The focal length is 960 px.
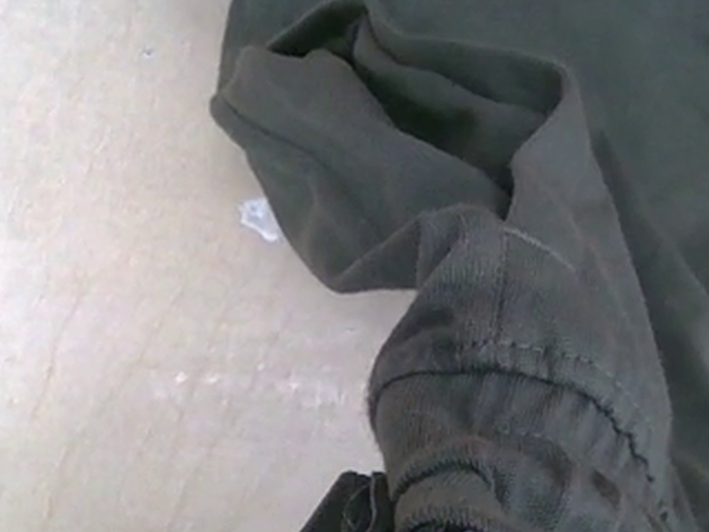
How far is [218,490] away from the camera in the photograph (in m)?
0.367

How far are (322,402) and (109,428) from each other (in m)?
0.078

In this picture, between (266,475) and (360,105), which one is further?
(266,475)

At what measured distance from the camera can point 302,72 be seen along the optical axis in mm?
258

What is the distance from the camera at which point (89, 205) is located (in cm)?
32.9

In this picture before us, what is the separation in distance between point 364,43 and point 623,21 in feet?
0.339

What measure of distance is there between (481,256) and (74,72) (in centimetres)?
18.7

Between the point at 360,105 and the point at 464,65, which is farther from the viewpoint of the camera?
the point at 464,65

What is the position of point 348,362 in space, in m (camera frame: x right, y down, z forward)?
(-0.001, 0.037, 0.365)

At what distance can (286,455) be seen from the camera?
1.212 feet

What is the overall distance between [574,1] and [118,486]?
23.8 centimetres

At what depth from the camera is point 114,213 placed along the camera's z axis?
331 millimetres

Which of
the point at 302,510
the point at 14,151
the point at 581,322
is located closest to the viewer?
the point at 581,322

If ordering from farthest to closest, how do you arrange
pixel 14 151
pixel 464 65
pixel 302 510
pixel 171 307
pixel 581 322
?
pixel 302 510, pixel 171 307, pixel 14 151, pixel 464 65, pixel 581 322

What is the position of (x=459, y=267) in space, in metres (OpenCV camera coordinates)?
(0.020, 0.000, 0.177)

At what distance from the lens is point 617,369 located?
0.171 metres

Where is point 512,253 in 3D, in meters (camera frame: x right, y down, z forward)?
(0.031, -0.002, 0.181)

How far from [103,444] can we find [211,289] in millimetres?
69

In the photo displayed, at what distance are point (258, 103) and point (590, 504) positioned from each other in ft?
0.466

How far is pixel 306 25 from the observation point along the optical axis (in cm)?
27.9

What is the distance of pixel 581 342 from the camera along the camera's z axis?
17.0 centimetres

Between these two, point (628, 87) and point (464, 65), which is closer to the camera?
point (464, 65)

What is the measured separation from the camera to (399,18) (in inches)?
12.56
